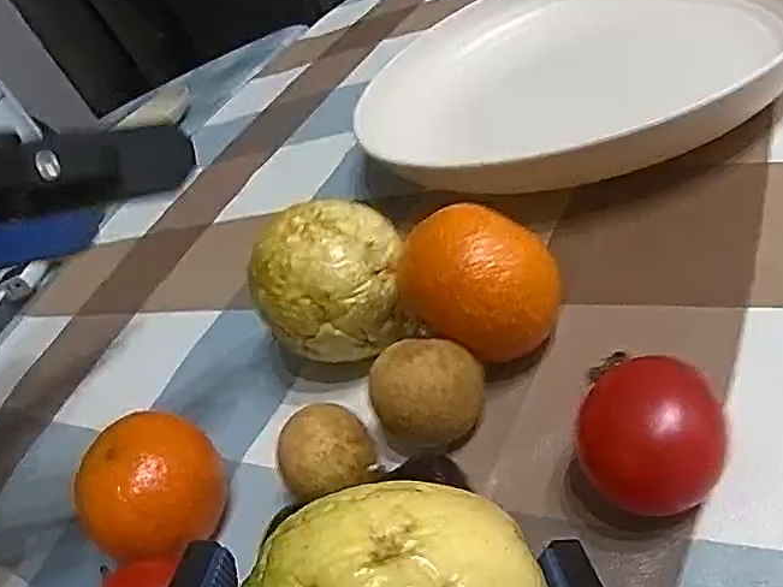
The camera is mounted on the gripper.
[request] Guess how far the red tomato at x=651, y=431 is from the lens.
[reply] Roughly 12.5 cm from the viewpoint.
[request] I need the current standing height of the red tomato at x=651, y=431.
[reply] It stands 2.7 cm high.
